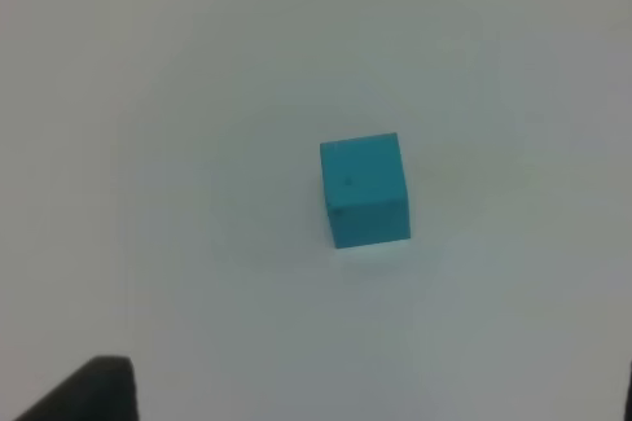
Grasp planning: width of the blue cube at column 365, row 189?
Answer: Around 3.9 cm.
What's the distance to the blue cube at column 365, row 189 from the camera position?
Answer: Around 36.9 cm.
